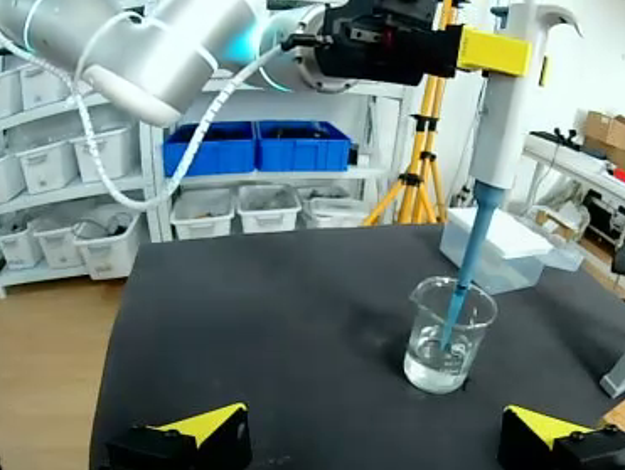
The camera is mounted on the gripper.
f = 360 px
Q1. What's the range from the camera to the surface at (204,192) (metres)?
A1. Around 1.92 metres.

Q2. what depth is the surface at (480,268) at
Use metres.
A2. Around 0.41 metres.

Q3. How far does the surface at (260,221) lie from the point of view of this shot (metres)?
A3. Around 1.71 metres.

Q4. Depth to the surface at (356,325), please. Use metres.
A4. Around 0.34 metres.

